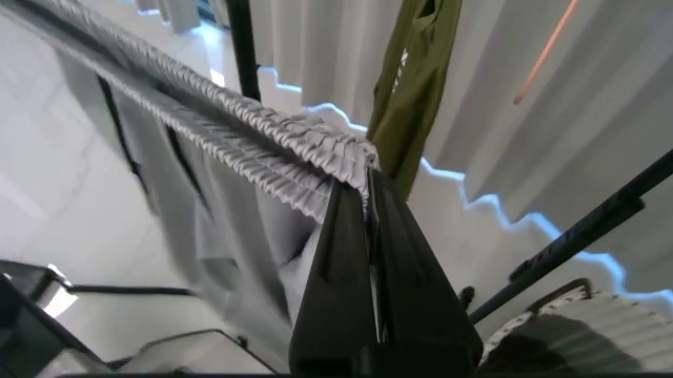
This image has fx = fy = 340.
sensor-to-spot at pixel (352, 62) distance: 1333 millimeters
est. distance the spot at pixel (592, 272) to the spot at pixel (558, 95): 664 millimeters
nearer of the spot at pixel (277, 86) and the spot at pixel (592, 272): the spot at pixel (592, 272)
